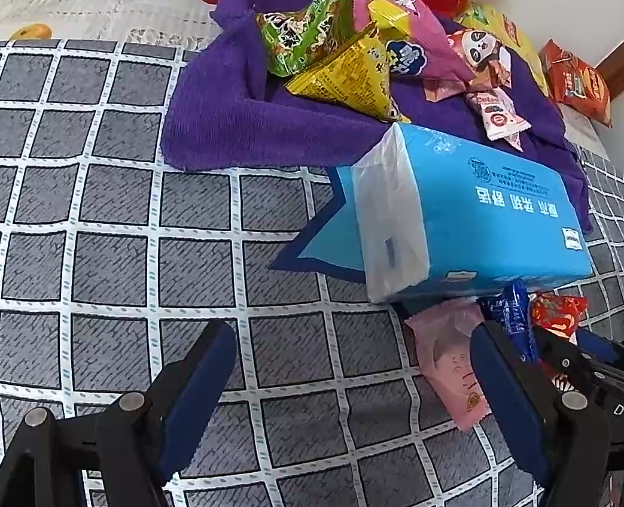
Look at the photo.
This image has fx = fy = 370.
The spot at column 422, row 373: more than 40cm from the lens or not?

no

What depth does the camera see the spot at column 420, row 2 at? Report lengths in cm. Answer in a sentence.

The spot at column 420, row 2 is at a depth of 23.1cm.

From the viewpoint of this shot, is the spot at column 194, row 202 under 32cm away?

yes

The spot at column 422, row 373 and the spot at column 194, row 202: distance? Report lengths in cm. Answer in a sentence.

The Euclidean distance from the spot at column 422, row 373 to the spot at column 194, row 202 measures 15.3cm.

depth of the spot at column 181, row 206
Report lengths in cm. Answer in a sentence.

From the lens, the spot at column 181, row 206 is about 17.9cm away.

Tell me the distance between the camera and the spot at column 246, row 359. Report lengths in cm. Answer in a sentence.

The camera is separated from the spot at column 246, row 359 by 16.4cm.

What's the distance from my viewpoint to the spot at column 381, row 326? Report lengths in cm. Answer in a sentence.

From the lens, the spot at column 381, row 326 is about 19.4cm away.

Would you say the spot at column 268, row 170 sits under 8.9cm away from the camera?

no

